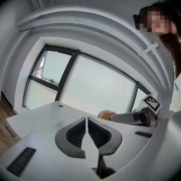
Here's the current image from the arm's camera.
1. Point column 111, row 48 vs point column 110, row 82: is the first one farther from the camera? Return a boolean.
False
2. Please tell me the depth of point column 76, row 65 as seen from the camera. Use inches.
40.2
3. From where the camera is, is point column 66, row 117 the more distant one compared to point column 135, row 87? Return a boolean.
False
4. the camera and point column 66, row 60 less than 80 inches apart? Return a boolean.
True
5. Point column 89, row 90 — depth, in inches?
41.9
